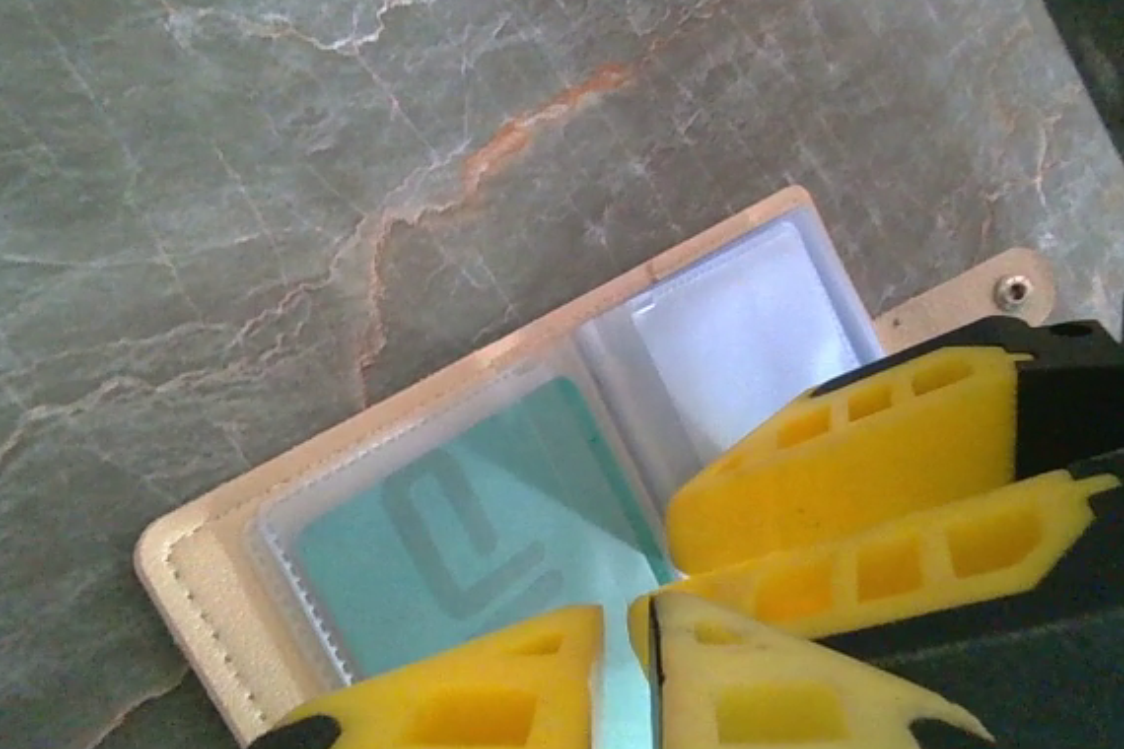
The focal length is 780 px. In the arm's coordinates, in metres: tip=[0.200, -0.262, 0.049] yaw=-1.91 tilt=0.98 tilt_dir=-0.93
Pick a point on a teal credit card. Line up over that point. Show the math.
Teal credit card: pixel (511, 525)
Spot straight below the gripper: (476, 629)
Gap right in the picture ≈ 0.005 m
Gap up in the picture ≈ 0.017 m
Picture right, in the arm's axes = (cos(yaw), sin(yaw)) = (cos(-1.91), sin(-1.91)) = (-0.333, -0.943)
Picture up, in the arm's axes = (-sin(yaw), cos(yaw)) = (0.943, -0.333)
Move = gap right × picture right + gap up × picture up = 0.005 × (-0.333, -0.943) + 0.017 × (0.943, -0.333) = (0.014, -0.010) m
Target = tip + move = (0.200, -0.262) + (0.014, -0.010) = (0.214, -0.272) m
Distance to move = √(0.014² + (-0.010)²) = 0.017 m
Lined up already (within 0.02 m)? 0.017 < 0.02, so yes
